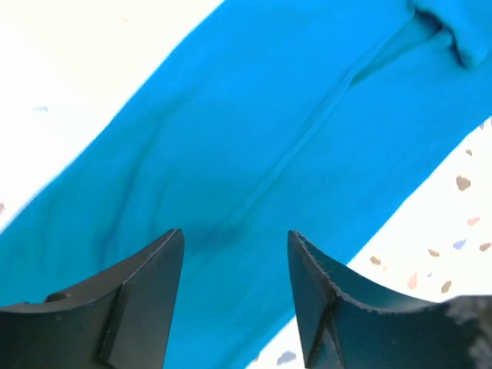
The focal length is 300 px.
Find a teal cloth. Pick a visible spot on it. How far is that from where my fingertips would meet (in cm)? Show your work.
Where the fingertips would meet: pixel (234, 236), depth: about 14.8 cm
Teal cloth: pixel (301, 115), depth: about 22.4 cm
Forward = object depth - fingertip depth = 22.4 - 14.8 = 7.6 cm
Right of the fingertips: about 4.6 cm
Down from the fingertips: about -7.8 cm
Total distance = sqrt(forward^2 + right^2 + down^2) = sqrt(7.6^2 + 4.6^2 + (-7.8)^2) = 11.8 cm
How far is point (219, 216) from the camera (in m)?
0.22
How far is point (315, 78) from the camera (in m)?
0.23
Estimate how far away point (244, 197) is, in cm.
21.9
